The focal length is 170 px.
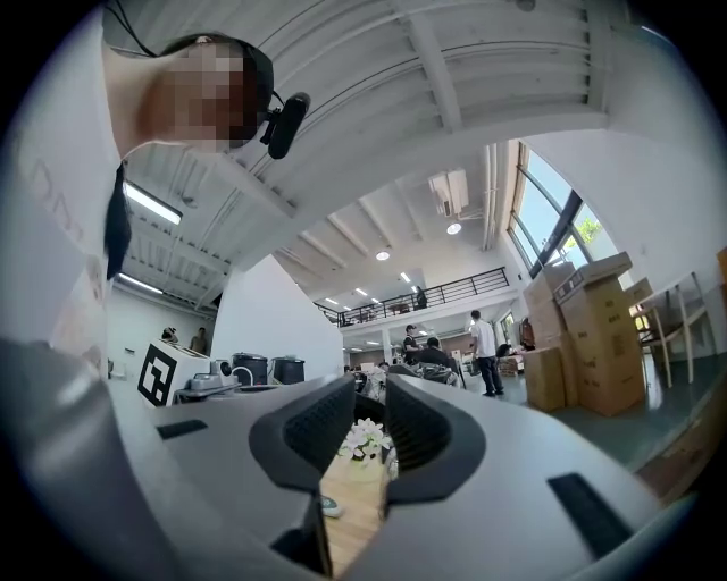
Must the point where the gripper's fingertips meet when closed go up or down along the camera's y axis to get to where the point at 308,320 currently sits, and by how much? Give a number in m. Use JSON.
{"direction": "down", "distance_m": 0.794}

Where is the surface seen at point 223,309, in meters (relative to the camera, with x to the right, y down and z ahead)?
(-2.286, 0.323, 2.281)

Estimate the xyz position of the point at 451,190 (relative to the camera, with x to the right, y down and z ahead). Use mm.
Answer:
(2493, -2885, 4279)

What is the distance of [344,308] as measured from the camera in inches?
329.96

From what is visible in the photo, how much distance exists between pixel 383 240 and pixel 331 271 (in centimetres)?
316.3

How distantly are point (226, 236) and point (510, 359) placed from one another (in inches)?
263.82

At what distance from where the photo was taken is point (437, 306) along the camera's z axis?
6.228m

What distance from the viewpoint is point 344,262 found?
27.131 feet

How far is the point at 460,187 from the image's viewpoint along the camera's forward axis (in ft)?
13.741

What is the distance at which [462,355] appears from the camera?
246.57 inches

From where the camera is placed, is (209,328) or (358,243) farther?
(358,243)

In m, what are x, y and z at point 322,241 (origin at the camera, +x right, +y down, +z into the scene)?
(-1.796, -1.979, 6.799)

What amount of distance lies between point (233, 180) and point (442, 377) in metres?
2.965

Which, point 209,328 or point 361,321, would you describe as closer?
point 209,328

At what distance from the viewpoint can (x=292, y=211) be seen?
1.876 metres

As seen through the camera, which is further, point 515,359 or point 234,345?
point 515,359

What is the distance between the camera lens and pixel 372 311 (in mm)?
7578

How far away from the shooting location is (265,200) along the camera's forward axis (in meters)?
1.562

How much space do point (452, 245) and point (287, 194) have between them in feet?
21.731

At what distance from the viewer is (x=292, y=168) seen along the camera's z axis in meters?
1.461

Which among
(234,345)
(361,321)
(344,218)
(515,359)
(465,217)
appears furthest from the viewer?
(361,321)

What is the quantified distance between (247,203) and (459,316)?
695.7 cm

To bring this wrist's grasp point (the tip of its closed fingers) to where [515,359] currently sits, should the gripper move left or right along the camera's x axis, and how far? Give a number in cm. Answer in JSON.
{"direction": "right", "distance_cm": 381.3}

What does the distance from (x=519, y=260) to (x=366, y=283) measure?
5.820 m

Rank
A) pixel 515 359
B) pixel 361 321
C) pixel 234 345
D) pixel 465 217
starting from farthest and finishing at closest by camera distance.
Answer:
pixel 361 321 > pixel 465 217 > pixel 515 359 > pixel 234 345

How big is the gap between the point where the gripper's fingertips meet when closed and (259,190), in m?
2.086

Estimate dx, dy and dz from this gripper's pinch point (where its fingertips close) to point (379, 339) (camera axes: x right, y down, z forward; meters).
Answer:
(0.605, 2.079, 6.898)
